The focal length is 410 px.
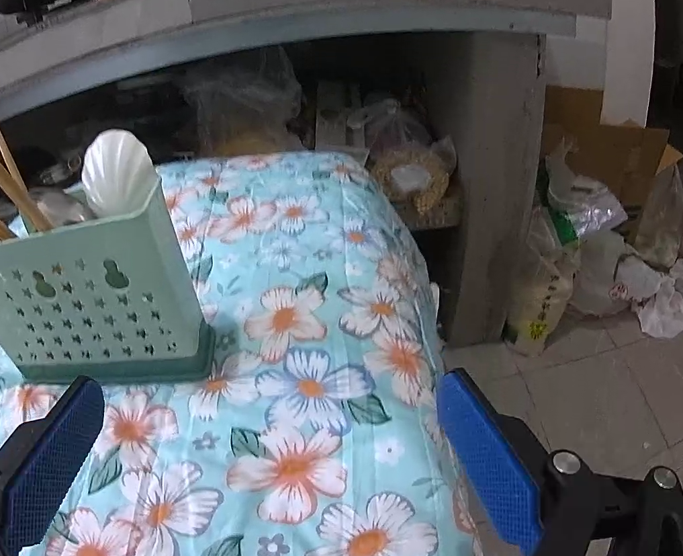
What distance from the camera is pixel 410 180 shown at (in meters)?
0.67

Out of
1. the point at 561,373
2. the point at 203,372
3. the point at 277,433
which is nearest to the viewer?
the point at 277,433

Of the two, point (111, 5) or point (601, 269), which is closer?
point (111, 5)

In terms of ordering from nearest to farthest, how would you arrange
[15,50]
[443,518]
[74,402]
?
1. [74,402]
2. [443,518]
3. [15,50]

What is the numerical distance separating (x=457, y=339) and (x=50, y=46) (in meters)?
0.93

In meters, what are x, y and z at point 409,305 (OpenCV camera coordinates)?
(0.059, 0.024, 0.356)

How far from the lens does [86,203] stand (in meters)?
0.26

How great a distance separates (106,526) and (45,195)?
9.08 inches

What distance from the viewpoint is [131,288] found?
0.24 m

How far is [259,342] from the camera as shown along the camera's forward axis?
0.31 meters

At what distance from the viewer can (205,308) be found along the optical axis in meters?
0.35

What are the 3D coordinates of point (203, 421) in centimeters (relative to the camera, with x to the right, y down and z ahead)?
(-9.1, 9.9, 25.9)

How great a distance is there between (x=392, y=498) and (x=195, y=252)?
0.29 m

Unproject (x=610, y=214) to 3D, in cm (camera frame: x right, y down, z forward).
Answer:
(53.5, -11.5, 67.8)

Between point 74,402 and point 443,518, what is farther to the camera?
point 443,518

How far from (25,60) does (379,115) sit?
0.62 m

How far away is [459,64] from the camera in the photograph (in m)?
0.58

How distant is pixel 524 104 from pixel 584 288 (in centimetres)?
52.6

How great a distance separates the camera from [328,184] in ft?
1.56

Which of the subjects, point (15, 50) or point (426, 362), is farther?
point (15, 50)

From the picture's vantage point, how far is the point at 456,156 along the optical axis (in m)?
0.70

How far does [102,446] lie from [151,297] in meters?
0.12

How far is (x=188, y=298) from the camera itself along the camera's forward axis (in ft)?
0.92
